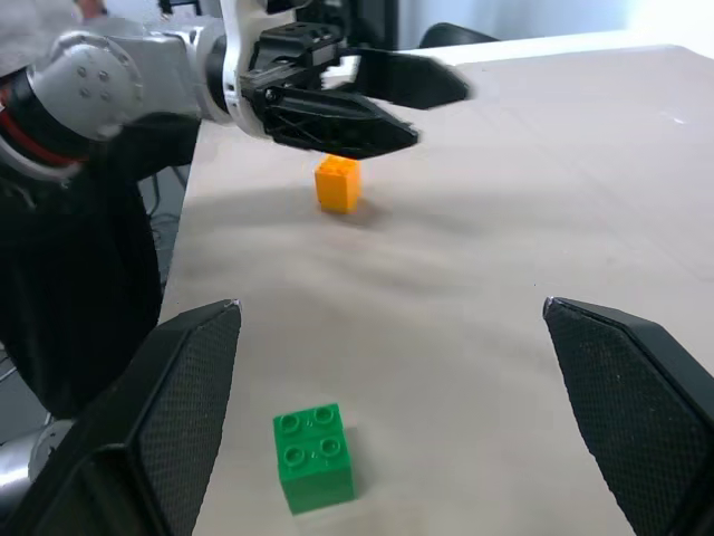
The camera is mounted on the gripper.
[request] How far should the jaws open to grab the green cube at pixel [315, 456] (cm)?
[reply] 3 cm.
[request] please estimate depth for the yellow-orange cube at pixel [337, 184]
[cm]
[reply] 36 cm.
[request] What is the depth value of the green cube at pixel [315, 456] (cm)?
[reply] 18 cm.
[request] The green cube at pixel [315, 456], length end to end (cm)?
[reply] 4 cm.
